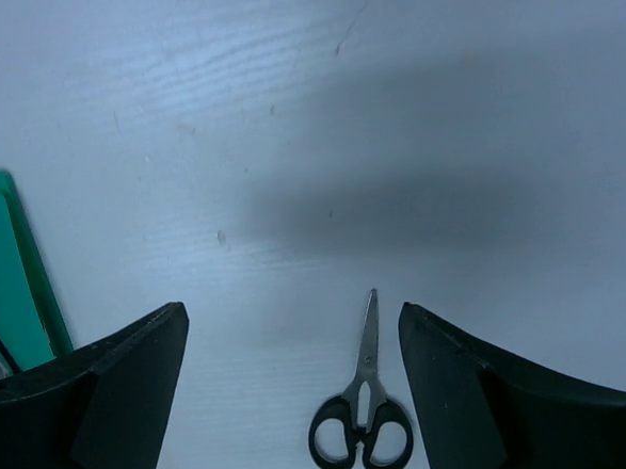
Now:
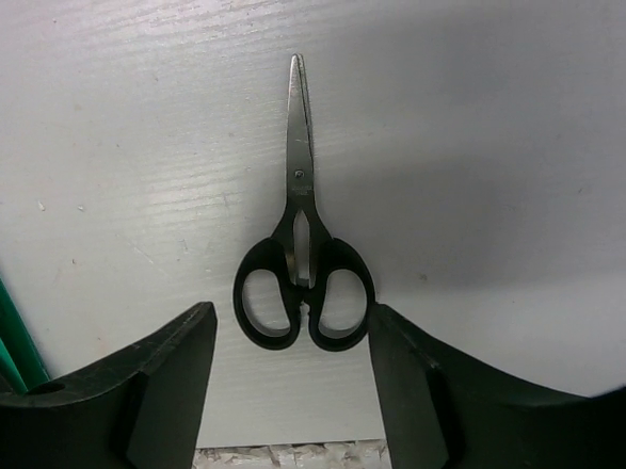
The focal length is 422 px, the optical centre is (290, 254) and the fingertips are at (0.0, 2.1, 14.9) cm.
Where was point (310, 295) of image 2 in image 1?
[366, 438]
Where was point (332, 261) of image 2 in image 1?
[384, 417]
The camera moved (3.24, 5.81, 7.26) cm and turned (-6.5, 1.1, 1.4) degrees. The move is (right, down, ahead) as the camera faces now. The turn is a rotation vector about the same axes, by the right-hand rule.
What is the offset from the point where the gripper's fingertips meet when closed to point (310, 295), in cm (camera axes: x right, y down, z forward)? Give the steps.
In image 1: (366, 438)
Lens distortion: small
Corrected for the turn = (366, 438) rotated by (6.5, -1.1, -1.4) degrees = (358, 381)
Shift in y = 381 - 295 = 86 px
Pixels from centre = 381 - 254 = 127 px
Depth = (focal length × move down - pixels from centre × move ahead) / shift = (422 × 5.81 - 127 × 7.26) / 86 = (2451.82 - 922.02) / 86 = 1529.8 / 86 = 17.8 cm
Right of the camera = (x - centre x) × depth / focal length = (310 - 290) × 17.8 / 422 = 0.8 cm
Down from the camera = (y - centre y) × depth / focal length = (295 - 254) × 17.8 / 422 = 1.7 cm
Offset = (right, down, depth) - fingertips = (0.8, 1.7, 17.8) - (0.0, 2.1, 14.9) = (0.8, -0.4, 2.9) cm
Between the fingers? no
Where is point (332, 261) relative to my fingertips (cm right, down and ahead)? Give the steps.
In image 1: (384, 417)
Lens distortion: small
Corrected for the turn = (384, 417) rotated by (6.5, -1.1, -1.4) degrees = (376, 361)
Shift in y = 361 - 261 = 100 px
Pixels from centre = 361 - 254 = 107 px
Depth = (focal length × move down - pixels from centre × move ahead) / shift = (422 × 5.81 - 107 × 7.26) / 100 = (2451.82 - 776.82) / 100 = 1675 / 100 = 16.8 cm
Right of the camera = (x - centre x) × depth / focal length = (332 - 290) × 16.8 / 422 = 1.7 cm
Down from the camera = (y - centre y) × depth / focal length = (261 - 254) × 16.8 / 422 = 0.3 cm
Offset = (right, down, depth) - fingertips = (1.7, 0.3, 16.8) - (0.0, 2.1, 14.9) = (1.7, -1.8, 1.9) cm
Between the fingers? no
